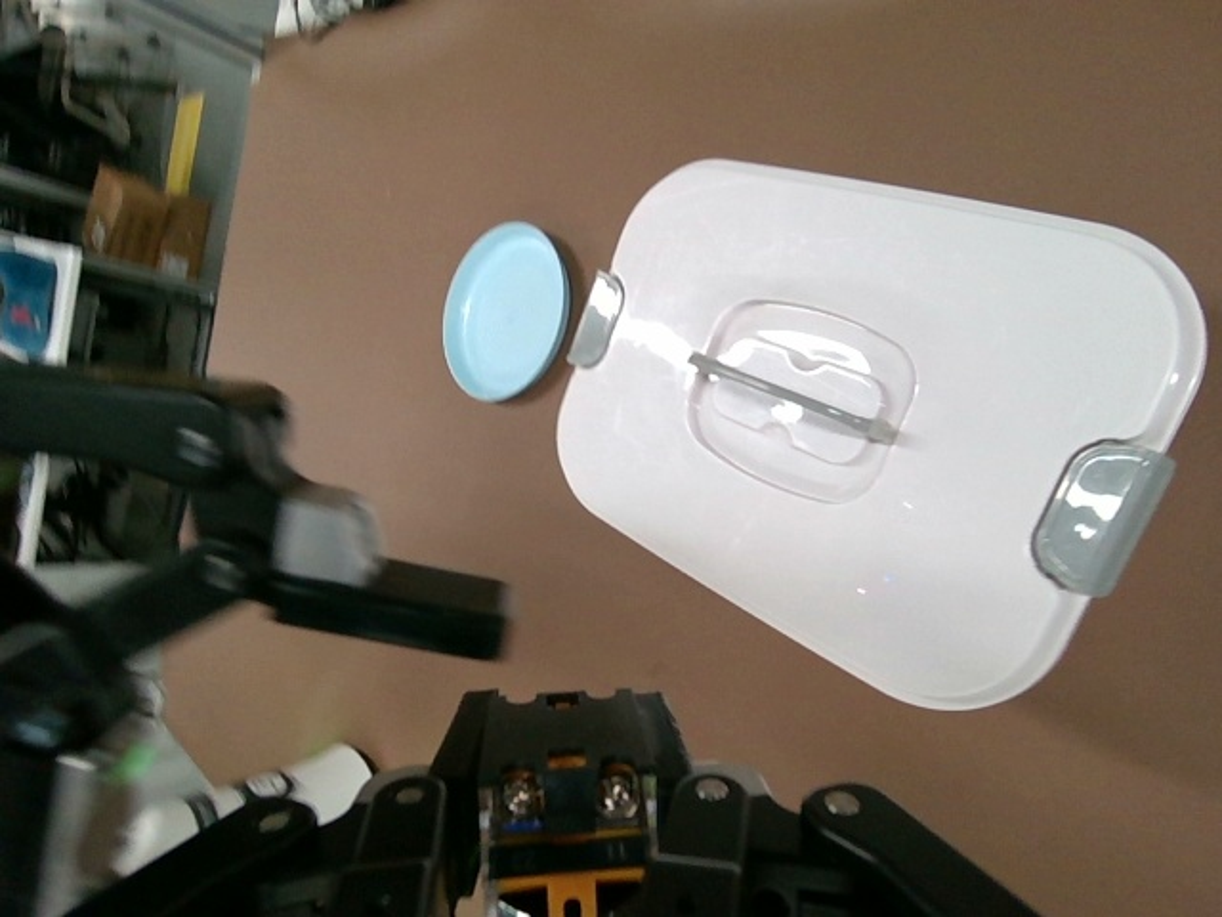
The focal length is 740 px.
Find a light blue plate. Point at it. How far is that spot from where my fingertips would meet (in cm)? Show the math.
Where the fingertips would meet: at (566, 730), depth ≈ 16.4 cm
Light blue plate: at (506, 304), depth ≈ 75.0 cm
Ahead = object depth - fingertip depth = 75.0 - 16.4 = 58.6 cm
Right of the fingertips ≈ -9.9 cm
Down from the fingertips ≈ -21.9 cm
Straight-line distance = sqrt(ahead^2 + right^2 + down^2) = sqrt(58.6^2 + (-9.9)^2 + (-21.9)^2) = 63.3 cm
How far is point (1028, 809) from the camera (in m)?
0.446
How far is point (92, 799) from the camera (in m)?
0.258
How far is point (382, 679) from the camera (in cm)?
86.6
